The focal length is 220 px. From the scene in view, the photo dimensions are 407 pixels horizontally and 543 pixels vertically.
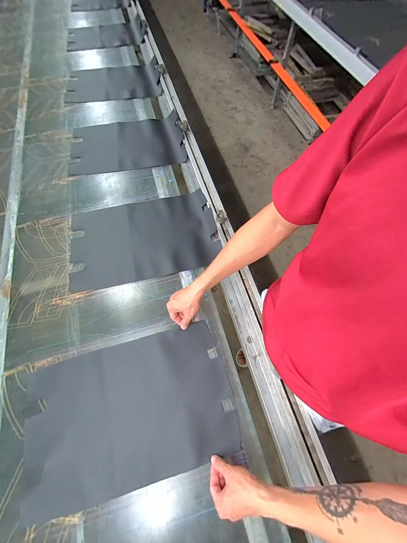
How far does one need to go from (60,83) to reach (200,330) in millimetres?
1420

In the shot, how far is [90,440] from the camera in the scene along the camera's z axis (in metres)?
0.499

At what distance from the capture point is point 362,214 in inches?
8.49

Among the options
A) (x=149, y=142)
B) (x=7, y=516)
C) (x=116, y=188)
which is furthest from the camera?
(x=149, y=142)

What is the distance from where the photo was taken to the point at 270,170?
191.3cm

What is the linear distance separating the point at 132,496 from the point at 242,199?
179.7 centimetres

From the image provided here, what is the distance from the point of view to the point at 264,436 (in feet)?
3.691

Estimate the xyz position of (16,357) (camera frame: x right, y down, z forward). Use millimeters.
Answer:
(-498, 229, 573)

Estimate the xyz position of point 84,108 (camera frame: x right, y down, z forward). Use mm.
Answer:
(-570, -782, 1032)

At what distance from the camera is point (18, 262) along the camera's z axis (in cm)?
70.6

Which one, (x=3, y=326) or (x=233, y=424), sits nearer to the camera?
(x=233, y=424)

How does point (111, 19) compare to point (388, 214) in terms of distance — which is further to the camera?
point (111, 19)

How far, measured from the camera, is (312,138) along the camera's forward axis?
1.739 metres

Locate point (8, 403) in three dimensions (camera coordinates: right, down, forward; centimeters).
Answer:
(-47.1, 31.9, 52.2)

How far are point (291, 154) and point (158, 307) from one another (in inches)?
78.67

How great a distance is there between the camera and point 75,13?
61.34 inches

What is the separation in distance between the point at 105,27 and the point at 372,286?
87.32 inches

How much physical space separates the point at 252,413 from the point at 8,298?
1213mm

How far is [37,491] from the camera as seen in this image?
461 millimetres

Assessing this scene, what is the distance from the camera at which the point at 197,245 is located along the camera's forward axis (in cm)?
73.2

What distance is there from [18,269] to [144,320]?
460mm

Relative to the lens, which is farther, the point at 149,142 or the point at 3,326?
the point at 149,142

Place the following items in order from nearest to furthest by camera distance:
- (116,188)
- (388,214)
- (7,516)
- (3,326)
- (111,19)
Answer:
1. (388,214)
2. (7,516)
3. (3,326)
4. (116,188)
5. (111,19)
